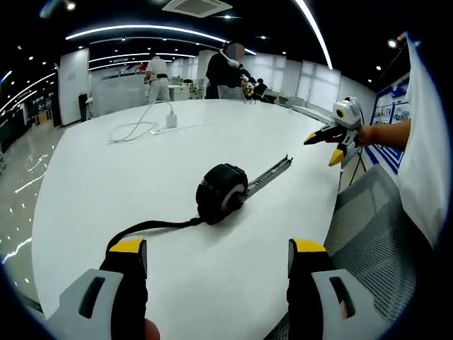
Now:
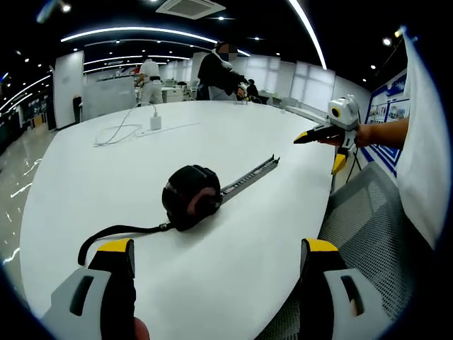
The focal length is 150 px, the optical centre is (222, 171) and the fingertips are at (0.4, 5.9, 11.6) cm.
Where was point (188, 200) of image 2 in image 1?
[223, 196]
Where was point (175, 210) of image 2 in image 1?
[209, 205]
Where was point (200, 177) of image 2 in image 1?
[234, 175]
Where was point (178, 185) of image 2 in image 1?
[213, 182]
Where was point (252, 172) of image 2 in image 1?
[269, 171]
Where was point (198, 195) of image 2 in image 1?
[231, 191]
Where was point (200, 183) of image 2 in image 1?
[234, 181]
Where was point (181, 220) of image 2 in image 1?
[212, 216]
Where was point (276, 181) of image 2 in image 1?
[290, 180]
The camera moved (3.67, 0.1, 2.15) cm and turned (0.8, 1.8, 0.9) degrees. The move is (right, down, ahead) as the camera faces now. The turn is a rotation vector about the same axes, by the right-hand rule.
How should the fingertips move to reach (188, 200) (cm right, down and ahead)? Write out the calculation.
Same point in image 1: (223, 196)
Lens distortion: small
With the camera's turn undone = (223, 196) rotated by (-0.8, -1.8, -0.9) degrees = (219, 198)
Disparity in x = 219 - 188 = 31 px
Pixels from centre = 219 - 222 = -3 px
Depth = (focal length × move right - pixels from centre × move ahead) / disparity = (150 × 3.67 - (-3) × 2.15) / 31 = (550.5 - (-6.45)) / 31 = 556.95 / 31 = 18.0 cm
Right of the camera = (x - centre x) × depth / focal length = (188 - 222) × 18.0 / 150 = -4.1 cm
Down from the camera = (y - centre y) × depth / focal length = (200 - 171) × 18.0 / 150 = 3.5 cm
Offset = (right, down, depth) - fingertips = (-4.1, 3.5, 18.0) - (0.4, 5.9, 11.6) = (-4.5, -2.4, 6.4) cm
Between the fingers? no
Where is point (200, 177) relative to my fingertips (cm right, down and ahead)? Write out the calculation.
Same point in image 1: (234, 175)
Lens distortion: small
With the camera's turn undone = (234, 175) rotated by (-0.8, -1.8, -0.9) degrees = (229, 177)
Disparity in x = 229 - 200 = 29 px
Pixels from centre = 229 - 222 = 7 px
Depth = (focal length × move right - pixels from centre × move ahead) / disparity = (150 × 3.67 - 7 × 2.15) / 29 = (550.5 - 15.05) / 29 = 535.45 / 29 = 18.5 cm
Right of the camera = (x - centre x) × depth / focal length = (200 - 222) × 18.5 / 150 = -2.7 cm
Down from the camera = (y - centre y) × depth / focal length = (177 - 171) × 18.5 / 150 = 0.7 cm
Offset = (right, down, depth) - fingertips = (-2.7, 0.7, 18.5) - (0.4, 5.9, 11.6) = (-3.1, -5.2, 6.9) cm
Between the fingers? no
